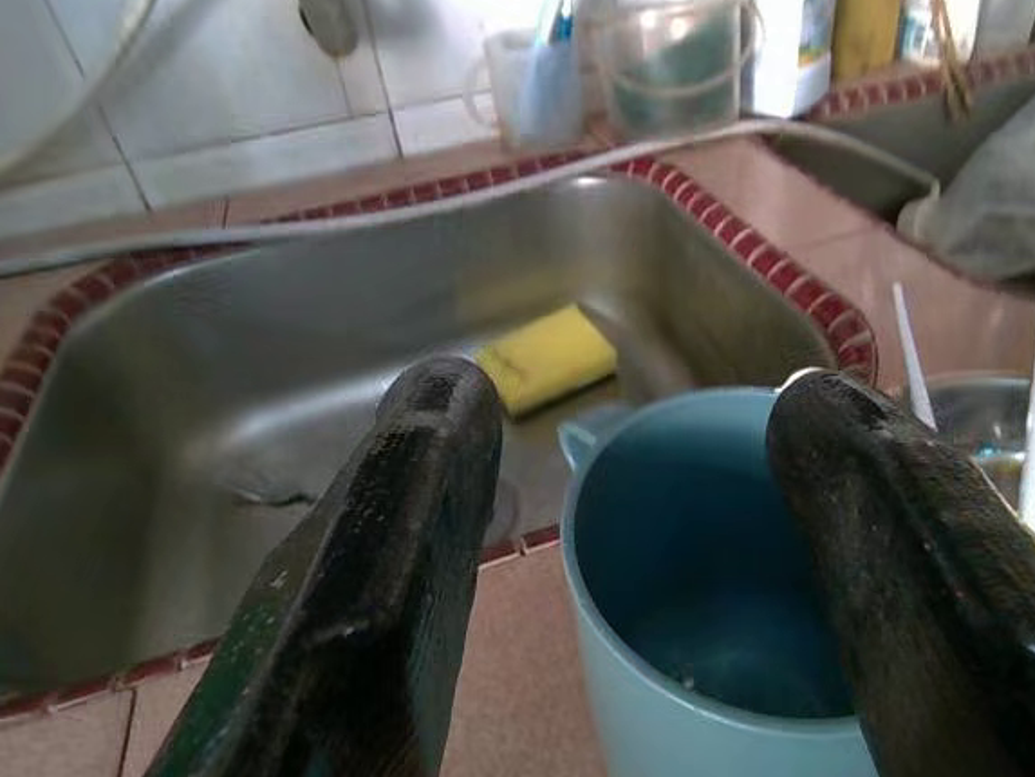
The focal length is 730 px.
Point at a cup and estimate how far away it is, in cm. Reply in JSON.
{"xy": [535, 78], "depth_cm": 51.5}
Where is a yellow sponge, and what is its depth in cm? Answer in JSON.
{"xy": [555, 355], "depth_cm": 56.0}
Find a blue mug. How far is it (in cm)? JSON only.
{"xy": [705, 633], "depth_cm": 21.2}
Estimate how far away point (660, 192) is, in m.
0.50
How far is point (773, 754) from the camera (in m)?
0.11
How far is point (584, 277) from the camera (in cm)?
57.8
